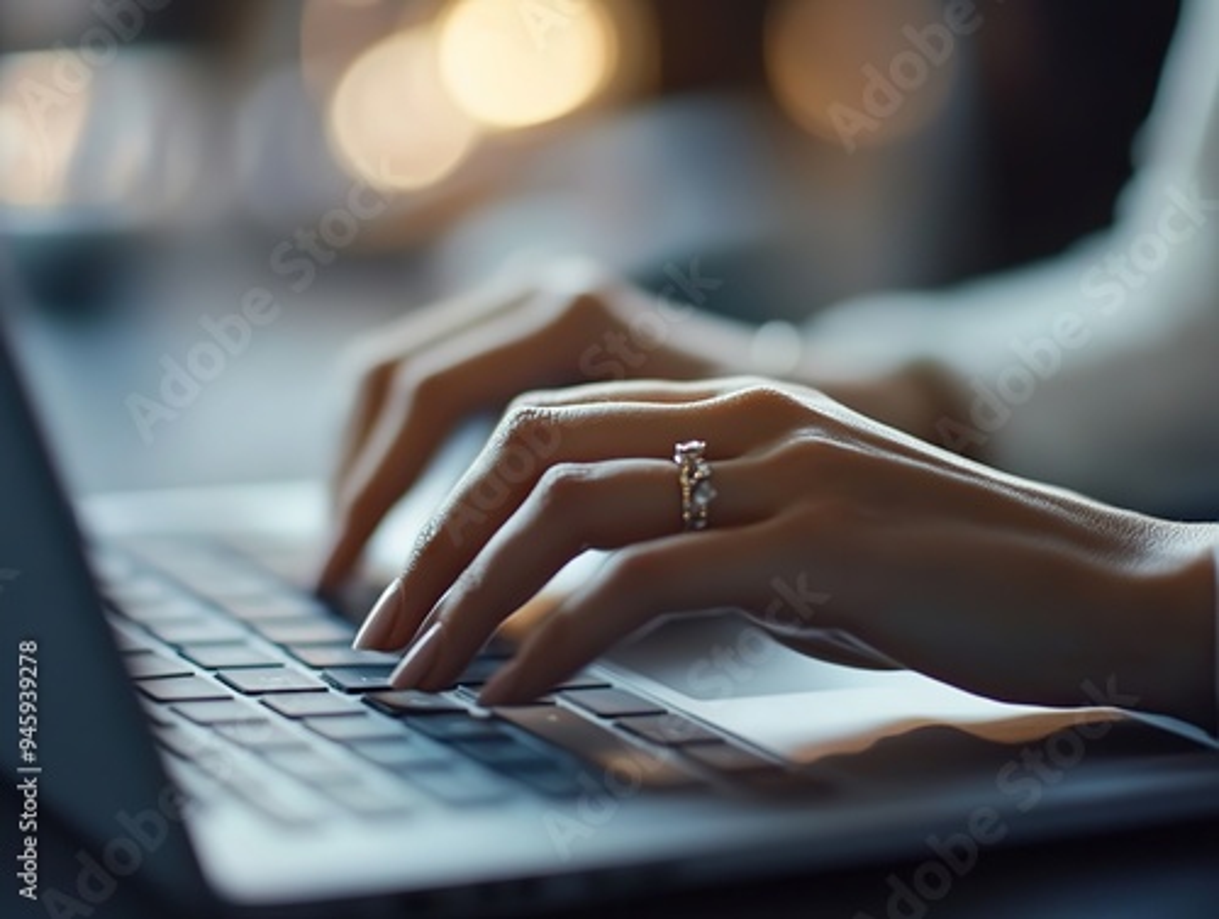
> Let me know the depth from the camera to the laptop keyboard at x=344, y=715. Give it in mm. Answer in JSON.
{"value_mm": 503}
